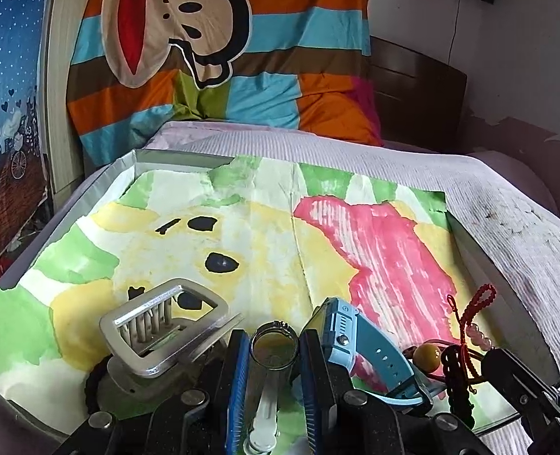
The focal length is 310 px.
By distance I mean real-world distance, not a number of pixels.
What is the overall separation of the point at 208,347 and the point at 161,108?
3.530ft

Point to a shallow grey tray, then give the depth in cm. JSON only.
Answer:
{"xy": [104, 184], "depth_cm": 20.9}

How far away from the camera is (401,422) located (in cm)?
6.2

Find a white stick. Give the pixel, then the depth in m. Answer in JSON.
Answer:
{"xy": [266, 413], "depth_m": 0.115}

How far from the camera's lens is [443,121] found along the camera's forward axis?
4.828ft

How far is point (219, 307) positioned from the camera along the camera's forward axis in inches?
5.37

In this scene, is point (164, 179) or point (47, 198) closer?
point (164, 179)

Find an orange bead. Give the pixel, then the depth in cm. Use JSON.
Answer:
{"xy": [428, 357], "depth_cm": 14.6}

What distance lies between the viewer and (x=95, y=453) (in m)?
0.045

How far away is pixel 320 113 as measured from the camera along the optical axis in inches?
43.79

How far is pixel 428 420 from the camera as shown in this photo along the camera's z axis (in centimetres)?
6.2

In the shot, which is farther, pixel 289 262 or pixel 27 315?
pixel 289 262

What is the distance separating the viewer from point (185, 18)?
3.323 feet

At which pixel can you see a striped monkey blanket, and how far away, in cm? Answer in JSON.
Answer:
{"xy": [218, 25], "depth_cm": 108.9}

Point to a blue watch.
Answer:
(359,349)

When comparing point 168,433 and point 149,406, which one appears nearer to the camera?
point 168,433

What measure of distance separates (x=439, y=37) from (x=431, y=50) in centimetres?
10.7

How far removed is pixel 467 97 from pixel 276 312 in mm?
1848

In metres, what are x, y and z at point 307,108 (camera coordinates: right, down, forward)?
(0.107, -0.455, 1.109)

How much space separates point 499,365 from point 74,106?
134.8 cm

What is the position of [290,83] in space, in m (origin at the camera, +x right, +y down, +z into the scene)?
(0.045, -0.577, 1.133)

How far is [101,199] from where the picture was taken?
204mm
